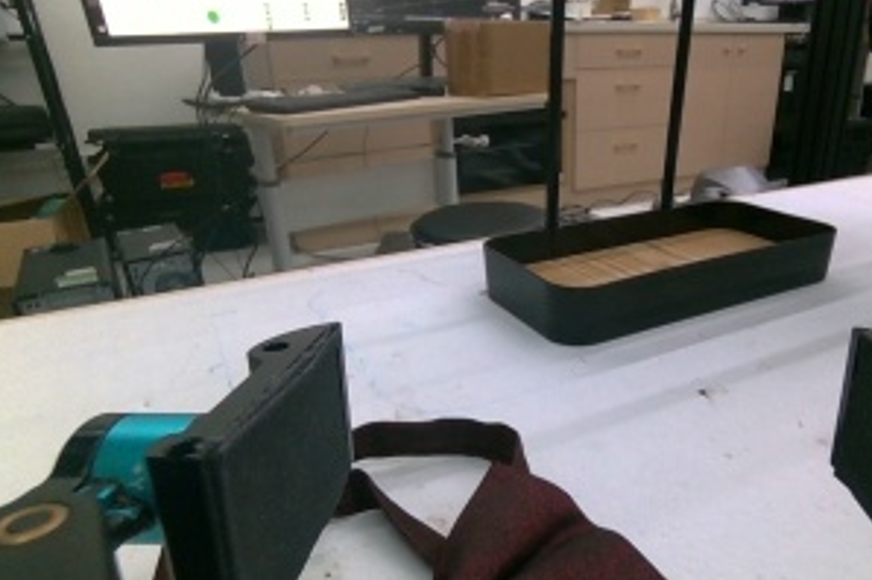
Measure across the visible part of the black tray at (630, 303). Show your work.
True size ≈ 20.1 cm
Edge pixels: (493, 299), (833, 240)
Size in the image = √((833 - 493)² + (299 - 240)²) = 345 px
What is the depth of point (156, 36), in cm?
137.6
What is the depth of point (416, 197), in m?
2.074
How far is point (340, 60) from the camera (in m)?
2.326
